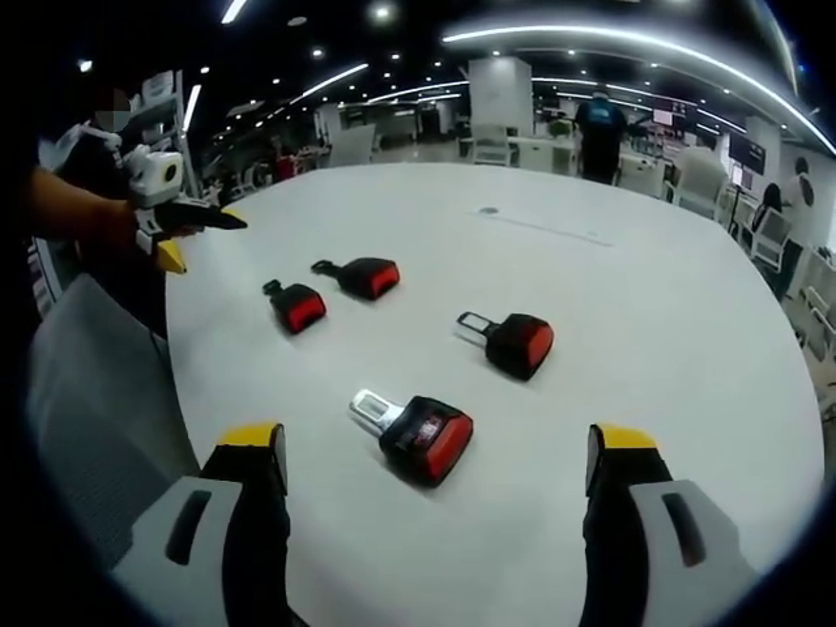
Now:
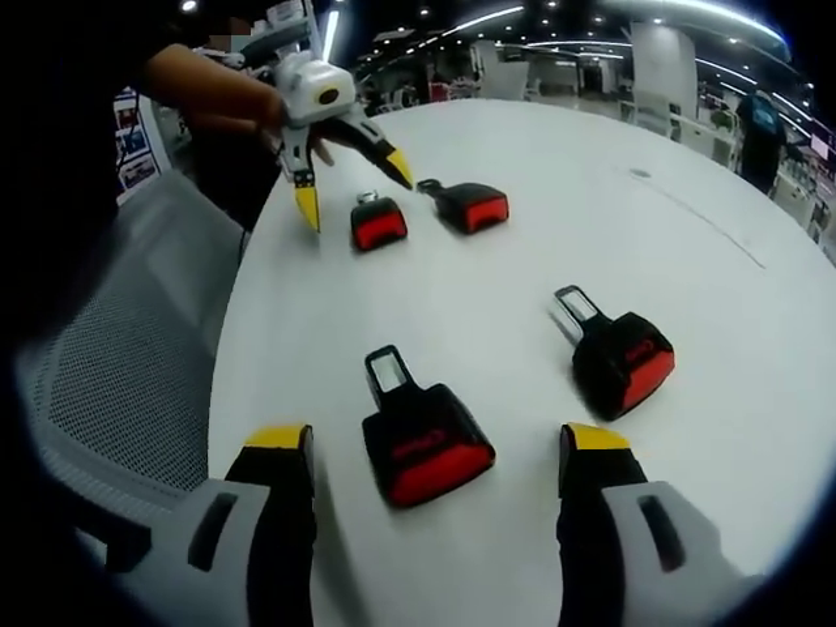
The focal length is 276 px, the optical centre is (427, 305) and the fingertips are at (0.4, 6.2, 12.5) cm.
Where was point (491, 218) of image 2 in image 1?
[389, 283]
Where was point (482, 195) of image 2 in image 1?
[377, 266]
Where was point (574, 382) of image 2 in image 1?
[493, 367]
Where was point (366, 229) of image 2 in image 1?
[294, 314]
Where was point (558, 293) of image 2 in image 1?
[459, 319]
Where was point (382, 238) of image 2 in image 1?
[308, 319]
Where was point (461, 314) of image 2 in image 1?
[396, 354]
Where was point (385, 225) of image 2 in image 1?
[309, 308]
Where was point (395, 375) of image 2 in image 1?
[378, 407]
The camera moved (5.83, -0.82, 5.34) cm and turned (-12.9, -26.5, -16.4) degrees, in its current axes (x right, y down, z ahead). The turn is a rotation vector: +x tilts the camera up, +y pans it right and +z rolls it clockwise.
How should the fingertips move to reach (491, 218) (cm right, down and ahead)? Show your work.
Match in image 1: (389, 283)
Lens distortion: too large to triangulate
Depth by eye ≈ 23.8 cm
Right of the camera ≈ 5.9 cm
Down from the camera ≈ -7.9 cm
From the fingertips = (right, down, depth) - fingertips = (5.9, -7.9, 23.8) - (0.4, 6.2, 12.5) = (5.5, -14.1, 11.3) cm
Between the fingers? no
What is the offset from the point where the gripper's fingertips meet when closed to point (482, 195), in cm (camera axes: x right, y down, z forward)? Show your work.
Match in image 1: (377, 266)
Lens distortion: too large to triangulate
Depth by eye ≈ 23.8 cm
Right of the camera ≈ 5.1 cm
Down from the camera ≈ -10.3 cm
From the fingertips = (right, down, depth) - fingertips = (5.1, -10.3, 23.8) - (0.4, 6.2, 12.5) = (4.7, -16.5, 11.3) cm
Between the fingers? no
